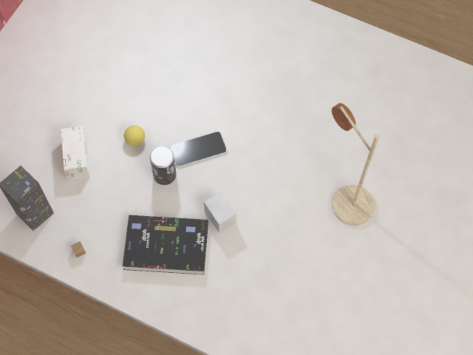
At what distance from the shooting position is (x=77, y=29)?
2562 mm

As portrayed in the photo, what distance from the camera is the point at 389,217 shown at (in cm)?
230.5

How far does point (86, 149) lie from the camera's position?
234.7cm

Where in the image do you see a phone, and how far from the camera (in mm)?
(199, 149), 2382 mm

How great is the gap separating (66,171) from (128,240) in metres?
0.27

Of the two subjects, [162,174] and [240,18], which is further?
[240,18]

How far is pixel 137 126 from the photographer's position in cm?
236.2

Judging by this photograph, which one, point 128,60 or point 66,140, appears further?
point 128,60

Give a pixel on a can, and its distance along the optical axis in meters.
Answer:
(162, 165), 2.233 meters

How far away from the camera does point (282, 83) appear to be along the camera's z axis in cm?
248.5

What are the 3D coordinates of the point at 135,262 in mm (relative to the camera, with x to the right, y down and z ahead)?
(-270, 226, 2214)

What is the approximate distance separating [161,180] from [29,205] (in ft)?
1.20

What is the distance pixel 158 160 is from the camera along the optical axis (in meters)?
2.24

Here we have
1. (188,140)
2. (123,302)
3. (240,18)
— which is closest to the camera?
(123,302)

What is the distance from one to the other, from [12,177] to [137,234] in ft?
1.20

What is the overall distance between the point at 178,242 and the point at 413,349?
679 millimetres

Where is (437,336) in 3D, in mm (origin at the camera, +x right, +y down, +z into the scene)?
(527, 415, 2165)

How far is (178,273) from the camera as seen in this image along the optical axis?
2.23m
